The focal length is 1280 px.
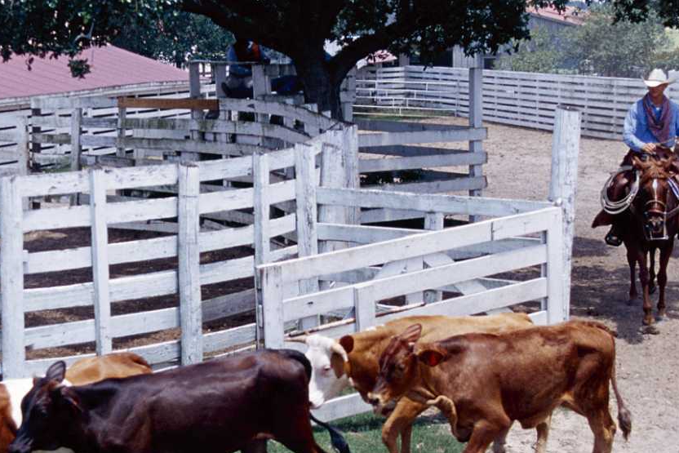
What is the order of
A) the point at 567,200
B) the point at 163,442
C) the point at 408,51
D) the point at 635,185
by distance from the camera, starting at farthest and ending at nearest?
the point at 408,51
the point at 635,185
the point at 567,200
the point at 163,442

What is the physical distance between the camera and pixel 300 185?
10294 millimetres

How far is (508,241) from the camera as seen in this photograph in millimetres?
12605

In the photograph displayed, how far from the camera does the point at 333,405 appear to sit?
348 inches

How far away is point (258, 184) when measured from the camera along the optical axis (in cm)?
990

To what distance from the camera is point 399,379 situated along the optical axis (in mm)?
7463

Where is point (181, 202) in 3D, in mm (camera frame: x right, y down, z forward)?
(-1148, -172, 9252)

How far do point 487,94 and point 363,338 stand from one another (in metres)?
29.7

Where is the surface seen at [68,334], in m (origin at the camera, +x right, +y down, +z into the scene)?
(-1.93, 0.77, 9.00)

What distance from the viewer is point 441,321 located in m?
8.19

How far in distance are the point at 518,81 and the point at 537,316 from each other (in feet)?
85.1

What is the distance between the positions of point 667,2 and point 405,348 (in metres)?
9.91

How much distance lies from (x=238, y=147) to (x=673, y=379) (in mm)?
8203

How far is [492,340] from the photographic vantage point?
24.4 ft

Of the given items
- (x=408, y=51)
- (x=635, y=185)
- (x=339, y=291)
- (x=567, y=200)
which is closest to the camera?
(x=339, y=291)

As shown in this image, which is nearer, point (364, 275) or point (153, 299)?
point (364, 275)

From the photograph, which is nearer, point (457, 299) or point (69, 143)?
point (457, 299)

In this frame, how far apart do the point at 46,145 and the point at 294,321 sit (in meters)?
12.3

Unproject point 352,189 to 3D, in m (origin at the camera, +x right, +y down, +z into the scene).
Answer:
(0.10, -0.30, 10.48)

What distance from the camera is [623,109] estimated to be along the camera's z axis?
31.4 m

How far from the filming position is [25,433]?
6.14 m

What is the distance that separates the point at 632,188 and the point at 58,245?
743 centimetres

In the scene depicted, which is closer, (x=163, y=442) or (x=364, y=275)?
(x=163, y=442)
